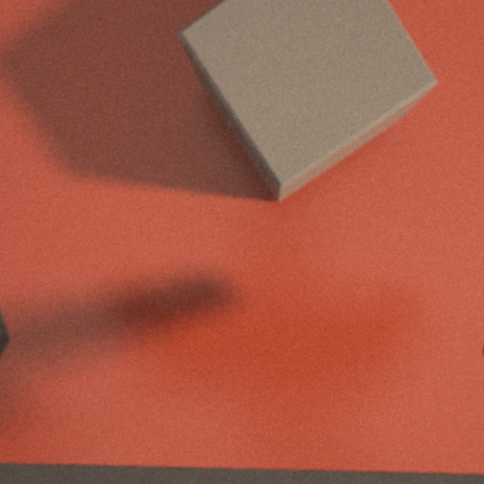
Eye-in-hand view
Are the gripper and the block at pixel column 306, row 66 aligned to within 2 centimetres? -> No
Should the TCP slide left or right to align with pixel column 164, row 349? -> Left
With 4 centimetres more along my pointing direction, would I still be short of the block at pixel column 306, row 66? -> No
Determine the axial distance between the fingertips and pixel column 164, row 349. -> 1.3 inches
